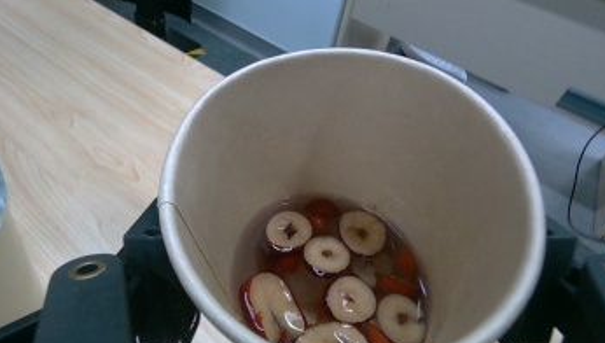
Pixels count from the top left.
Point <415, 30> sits 135 centimeters from the camera.
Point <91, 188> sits 32 centimeters from the camera.
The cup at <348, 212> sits 13 centimeters from the camera.
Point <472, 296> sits 8 centimeters from the camera.
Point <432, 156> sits 10 centimeters from the camera.
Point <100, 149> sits 35 centimeters from the camera.
